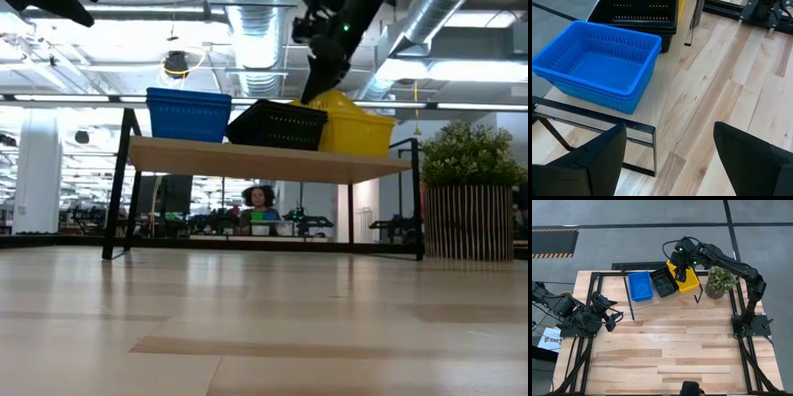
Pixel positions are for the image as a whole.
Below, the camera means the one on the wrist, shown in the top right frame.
Is the gripper currently to the right of the blue baskets at (600,68), so that it must move left?
Answer:
yes
Along the approach axis only, how far from the fingertips to the blue baskets at (600,68) (inches)?
Answer:
Approx. 8.1 inches.
